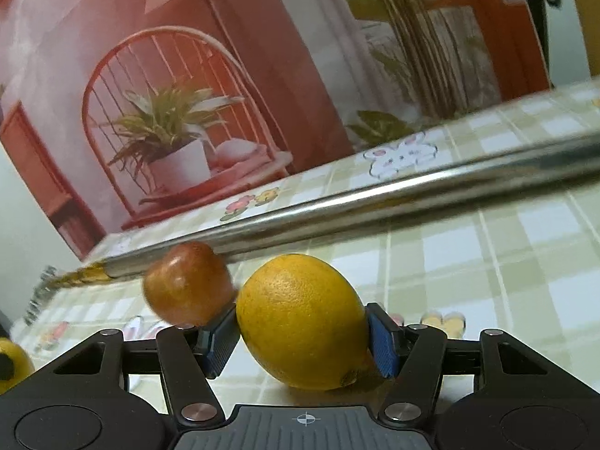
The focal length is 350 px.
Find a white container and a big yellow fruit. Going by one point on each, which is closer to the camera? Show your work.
White container: at (185, 167), depth ≈ 66.9 cm
Big yellow fruit: at (300, 316), depth ≈ 11.7 cm
Compare the depths: 11.7 < 66.9
Answer: big yellow fruit
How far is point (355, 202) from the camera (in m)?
0.244
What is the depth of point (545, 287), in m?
0.140
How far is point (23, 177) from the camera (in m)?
0.729
